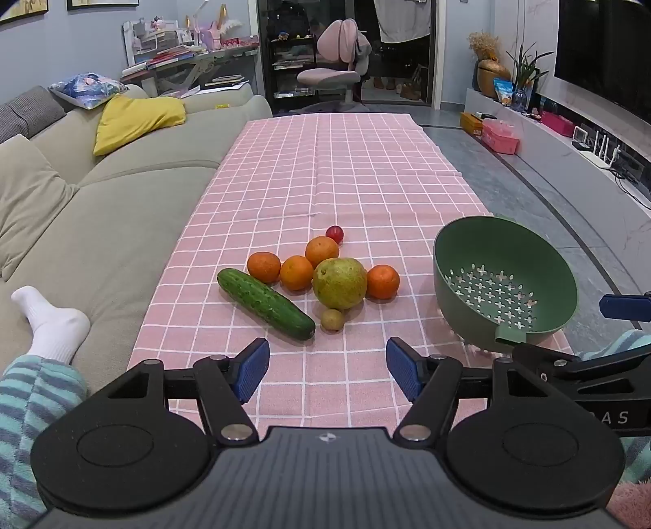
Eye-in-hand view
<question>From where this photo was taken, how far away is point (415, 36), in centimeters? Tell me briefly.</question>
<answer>The distance from the camera to point (415, 36) is 245.7 centimeters.</answer>
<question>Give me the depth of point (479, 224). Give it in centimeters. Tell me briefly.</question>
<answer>Seen from the camera, point (479, 224) lies at a depth of 37.3 centimeters.</answer>
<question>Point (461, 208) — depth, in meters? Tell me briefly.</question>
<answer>The z-distance from the camera to point (461, 208) is 0.530 meters.</answer>
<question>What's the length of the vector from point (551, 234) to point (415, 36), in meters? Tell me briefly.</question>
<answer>Point (551, 234) and point (415, 36) are 2.749 meters apart.</answer>
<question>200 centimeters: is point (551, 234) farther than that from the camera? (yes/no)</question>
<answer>no</answer>
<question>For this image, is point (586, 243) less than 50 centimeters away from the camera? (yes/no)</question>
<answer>no</answer>
